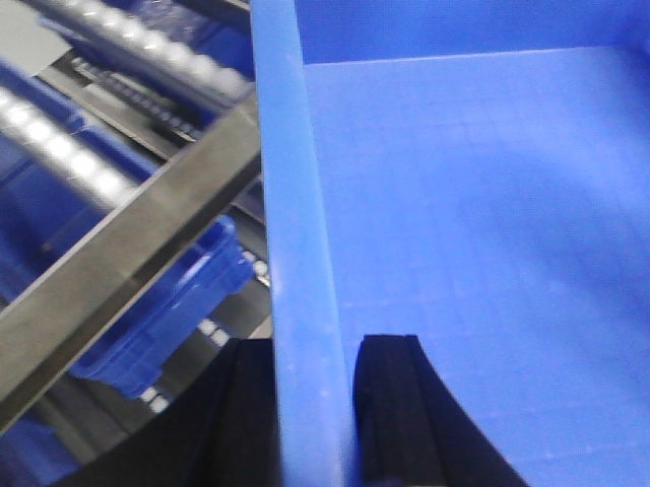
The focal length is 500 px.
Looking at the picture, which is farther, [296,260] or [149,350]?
[149,350]

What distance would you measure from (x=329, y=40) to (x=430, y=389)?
0.991ft

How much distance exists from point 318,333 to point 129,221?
1.001ft

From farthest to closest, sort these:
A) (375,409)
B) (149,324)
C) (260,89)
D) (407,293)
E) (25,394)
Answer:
1. (149,324)
2. (25,394)
3. (407,293)
4. (260,89)
5. (375,409)

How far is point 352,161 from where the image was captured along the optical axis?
1.043 ft

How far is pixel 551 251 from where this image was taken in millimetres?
290

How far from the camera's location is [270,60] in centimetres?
11.7

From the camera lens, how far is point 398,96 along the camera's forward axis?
0.33m

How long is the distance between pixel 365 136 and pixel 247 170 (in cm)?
15.5

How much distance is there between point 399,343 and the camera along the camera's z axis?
0.341ft

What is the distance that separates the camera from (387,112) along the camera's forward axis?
322 millimetres

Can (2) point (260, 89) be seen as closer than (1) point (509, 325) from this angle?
Yes

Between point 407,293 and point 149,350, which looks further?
point 149,350

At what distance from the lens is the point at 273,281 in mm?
100

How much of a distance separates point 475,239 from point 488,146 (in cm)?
6.7

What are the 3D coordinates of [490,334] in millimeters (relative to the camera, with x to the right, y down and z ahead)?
(91, 59, 260)

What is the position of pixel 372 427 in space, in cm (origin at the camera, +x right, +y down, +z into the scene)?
(1.0, 3.4, 8.3)

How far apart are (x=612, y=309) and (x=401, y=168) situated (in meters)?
0.14

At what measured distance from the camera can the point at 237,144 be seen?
16.93 inches

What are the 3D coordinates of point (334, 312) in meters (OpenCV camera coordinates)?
(0.005, 0.021, 0.112)

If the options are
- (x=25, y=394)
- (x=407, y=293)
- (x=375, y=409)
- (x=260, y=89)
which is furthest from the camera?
(x=25, y=394)

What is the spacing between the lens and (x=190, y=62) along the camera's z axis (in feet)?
1.75

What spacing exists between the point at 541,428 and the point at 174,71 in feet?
1.53
